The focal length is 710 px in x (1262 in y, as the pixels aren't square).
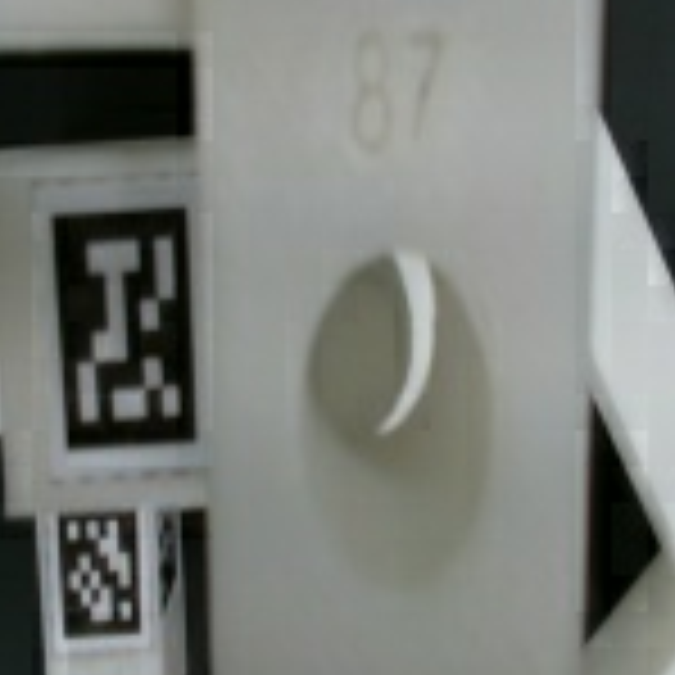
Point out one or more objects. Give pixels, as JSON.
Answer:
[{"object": "chair panel", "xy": [382, 568]}]

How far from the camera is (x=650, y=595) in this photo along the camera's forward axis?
7.94 inches

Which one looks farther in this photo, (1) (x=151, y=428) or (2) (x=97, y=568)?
(2) (x=97, y=568)

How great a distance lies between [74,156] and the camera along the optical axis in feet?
0.34

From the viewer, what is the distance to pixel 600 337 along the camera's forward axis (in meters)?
0.17

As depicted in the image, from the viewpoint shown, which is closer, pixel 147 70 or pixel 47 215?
pixel 47 215

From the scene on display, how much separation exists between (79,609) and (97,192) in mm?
99

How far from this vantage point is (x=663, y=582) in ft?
0.66

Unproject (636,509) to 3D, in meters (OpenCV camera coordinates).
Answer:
(0.086, 0.028, 0.207)

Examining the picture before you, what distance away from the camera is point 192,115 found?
203 mm

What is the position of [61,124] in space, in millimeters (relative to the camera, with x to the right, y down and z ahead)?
(-78, -34, 203)

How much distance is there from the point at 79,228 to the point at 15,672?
0.15 m

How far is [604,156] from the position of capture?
0.17 metres

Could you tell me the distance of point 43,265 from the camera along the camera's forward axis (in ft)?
0.34

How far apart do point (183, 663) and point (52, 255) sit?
0.405ft

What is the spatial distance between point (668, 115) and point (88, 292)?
15.9cm

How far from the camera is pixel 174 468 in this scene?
4.21 inches

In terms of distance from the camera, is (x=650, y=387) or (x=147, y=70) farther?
(x=147, y=70)
